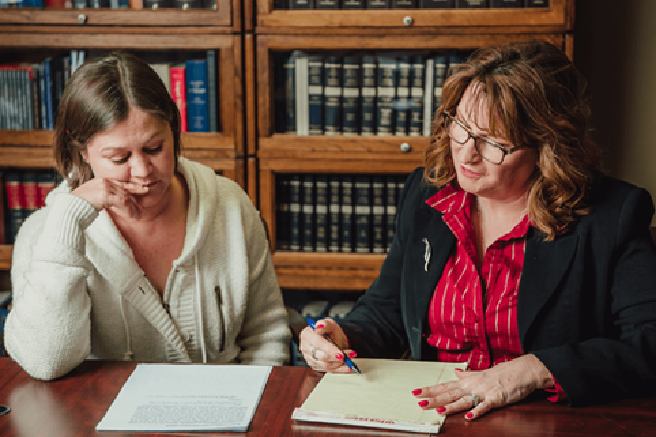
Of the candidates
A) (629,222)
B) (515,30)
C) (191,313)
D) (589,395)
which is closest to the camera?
(589,395)

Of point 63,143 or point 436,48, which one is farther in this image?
point 436,48

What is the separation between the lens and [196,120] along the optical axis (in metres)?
2.51

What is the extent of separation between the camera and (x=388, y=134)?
250 centimetres

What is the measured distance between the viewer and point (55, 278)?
1384mm

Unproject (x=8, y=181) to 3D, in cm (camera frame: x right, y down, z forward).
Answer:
(-119, -14, 264)

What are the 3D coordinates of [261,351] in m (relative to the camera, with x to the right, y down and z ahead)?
(-0.16, 0.33, 1.75)

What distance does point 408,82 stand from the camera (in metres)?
2.46

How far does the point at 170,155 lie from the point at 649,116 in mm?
1944

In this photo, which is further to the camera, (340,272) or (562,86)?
(340,272)

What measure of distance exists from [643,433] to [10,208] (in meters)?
2.33

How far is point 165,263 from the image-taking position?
1.67m

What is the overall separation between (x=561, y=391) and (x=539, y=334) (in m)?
0.26

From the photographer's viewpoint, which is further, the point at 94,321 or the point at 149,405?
the point at 94,321

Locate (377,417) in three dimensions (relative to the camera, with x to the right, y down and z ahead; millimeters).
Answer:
(79, 316, 1125)

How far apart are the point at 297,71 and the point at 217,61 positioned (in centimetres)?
28

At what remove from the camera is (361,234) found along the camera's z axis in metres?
2.58

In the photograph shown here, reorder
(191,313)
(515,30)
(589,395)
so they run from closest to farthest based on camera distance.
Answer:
(589,395) < (191,313) < (515,30)

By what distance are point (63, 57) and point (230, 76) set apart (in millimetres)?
630

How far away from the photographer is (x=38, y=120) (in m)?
2.58

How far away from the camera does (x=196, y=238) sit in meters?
1.63

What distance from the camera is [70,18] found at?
2.44m

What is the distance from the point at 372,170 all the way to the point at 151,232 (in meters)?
1.02
